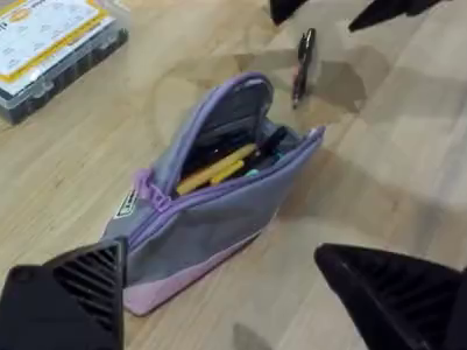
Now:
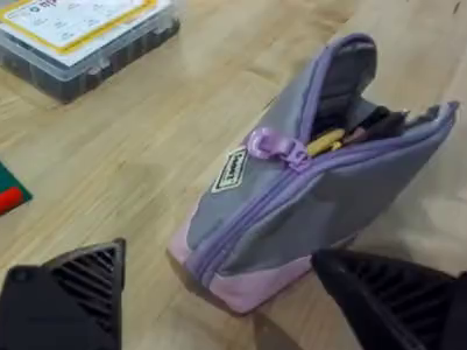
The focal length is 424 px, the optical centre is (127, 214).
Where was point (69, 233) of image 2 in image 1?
[8, 249]
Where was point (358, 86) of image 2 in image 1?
[261, 109]
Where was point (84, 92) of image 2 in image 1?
[32, 112]
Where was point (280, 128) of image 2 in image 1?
[159, 172]
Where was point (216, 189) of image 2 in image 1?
[117, 216]
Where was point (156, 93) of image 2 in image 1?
[97, 110]
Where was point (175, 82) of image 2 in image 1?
[116, 96]
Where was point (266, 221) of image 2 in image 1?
[144, 250]
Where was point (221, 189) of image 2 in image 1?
[120, 216]
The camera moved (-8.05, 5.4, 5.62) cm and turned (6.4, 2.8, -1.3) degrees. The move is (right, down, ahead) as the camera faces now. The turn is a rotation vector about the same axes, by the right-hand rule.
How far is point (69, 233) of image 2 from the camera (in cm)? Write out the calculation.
In image 1: (8, 249)
Lens distortion: small
Without the rotation = (8, 249) rotated by (-6.4, -2.8, 1.3) degrees = (-18, 295)
Parallax in x = -18 - 69 = -87 px
Pixels from centre = -18 - 127 = -145 px
Depth = (focal length * move right - pixels from centre * move ahead) / parallax = (424 * (-8.05) - (-145) * 5.62) / (-87) = (-3413.2 - (-814.9)) / (-87) = -2598.3 / (-87) = 29.9 cm
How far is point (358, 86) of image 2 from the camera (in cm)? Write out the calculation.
In image 1: (261, 109)
Lens distortion: small
Without the rotation = (261, 109) rotated by (-6.4, -2.8, 1.3) degrees = (238, 162)
Parallax in x = 238 - 358 = -120 px
Pixels from centre = 238 - 127 = 111 px
Depth = (focal length * move right - pixels from centre * move ahead) / parallax = (424 * (-8.05) - 111 * 5.62) / (-120) = (-3413.2 - 623.82) / (-120) = -4037.02 / (-120) = 33.6 cm
